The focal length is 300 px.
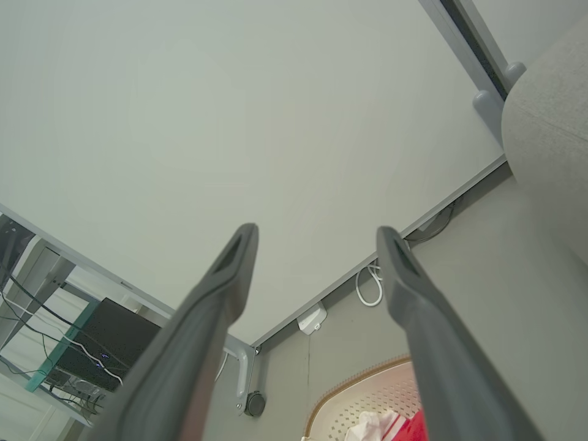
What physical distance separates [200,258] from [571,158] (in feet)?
2.531

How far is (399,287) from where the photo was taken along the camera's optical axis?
78mm

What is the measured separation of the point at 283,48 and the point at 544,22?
0.504 metres

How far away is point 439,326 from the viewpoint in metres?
0.065

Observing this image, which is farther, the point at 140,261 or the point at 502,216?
the point at 140,261

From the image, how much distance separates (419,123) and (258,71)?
1.140ft

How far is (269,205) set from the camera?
72.7 centimetres

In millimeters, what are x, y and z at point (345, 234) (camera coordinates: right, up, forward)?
(131, -36, 762)

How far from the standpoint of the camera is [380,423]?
0.498 m

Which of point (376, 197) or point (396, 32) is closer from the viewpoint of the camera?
point (396, 32)

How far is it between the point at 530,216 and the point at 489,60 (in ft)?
1.092

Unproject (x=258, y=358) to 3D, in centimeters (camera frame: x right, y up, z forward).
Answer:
(-12.3, -48.4, 105.9)

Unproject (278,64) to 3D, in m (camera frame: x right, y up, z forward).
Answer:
(-0.030, 0.298, 0.571)

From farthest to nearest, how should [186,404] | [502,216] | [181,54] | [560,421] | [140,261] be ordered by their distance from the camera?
1. [140,261]
2. [502,216]
3. [181,54]
4. [560,421]
5. [186,404]

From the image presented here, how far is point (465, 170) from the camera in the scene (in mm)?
666

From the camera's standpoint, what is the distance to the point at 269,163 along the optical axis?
0.673 metres

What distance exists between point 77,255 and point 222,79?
60.4 cm

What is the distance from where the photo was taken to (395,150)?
648mm

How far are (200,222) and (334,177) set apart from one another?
34.5cm

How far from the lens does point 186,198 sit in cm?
72.3

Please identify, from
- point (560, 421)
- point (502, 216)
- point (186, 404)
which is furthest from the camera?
point (502, 216)

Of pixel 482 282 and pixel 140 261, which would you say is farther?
pixel 140 261

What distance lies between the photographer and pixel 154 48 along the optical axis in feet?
1.856
